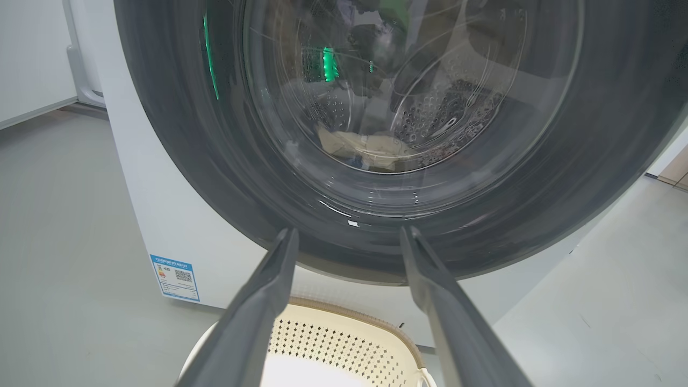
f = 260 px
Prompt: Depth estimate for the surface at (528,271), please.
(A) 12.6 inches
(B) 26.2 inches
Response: A

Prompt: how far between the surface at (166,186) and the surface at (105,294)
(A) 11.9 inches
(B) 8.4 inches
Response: A

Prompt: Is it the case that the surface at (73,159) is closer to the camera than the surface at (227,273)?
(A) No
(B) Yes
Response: A

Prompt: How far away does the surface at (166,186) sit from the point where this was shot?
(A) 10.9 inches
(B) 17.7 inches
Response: A

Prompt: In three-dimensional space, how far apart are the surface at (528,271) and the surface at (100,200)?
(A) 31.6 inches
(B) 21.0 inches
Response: A

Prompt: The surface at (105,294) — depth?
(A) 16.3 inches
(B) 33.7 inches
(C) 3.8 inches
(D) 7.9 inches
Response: A

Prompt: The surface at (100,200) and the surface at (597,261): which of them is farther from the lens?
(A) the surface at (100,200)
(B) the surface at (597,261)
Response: B

